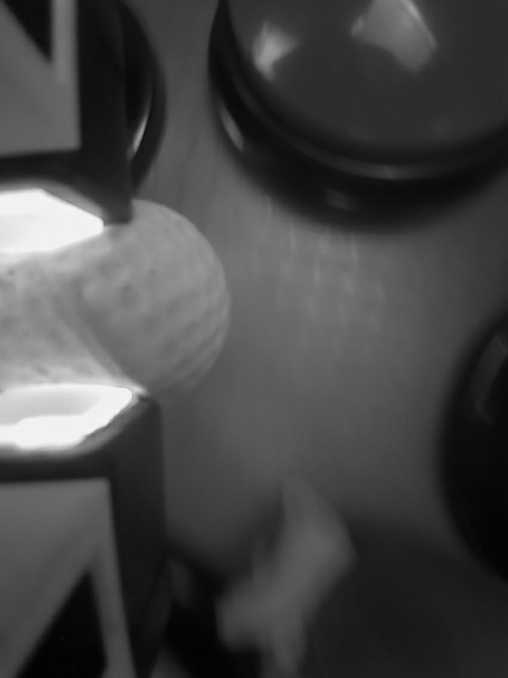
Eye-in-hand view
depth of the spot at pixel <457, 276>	10 cm
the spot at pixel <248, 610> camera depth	8 cm
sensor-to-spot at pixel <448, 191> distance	9 cm
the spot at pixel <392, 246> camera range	10 cm
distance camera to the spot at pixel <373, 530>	10 cm
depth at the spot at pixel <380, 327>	10 cm
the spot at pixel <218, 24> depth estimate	9 cm
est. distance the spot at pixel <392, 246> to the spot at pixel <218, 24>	7 cm
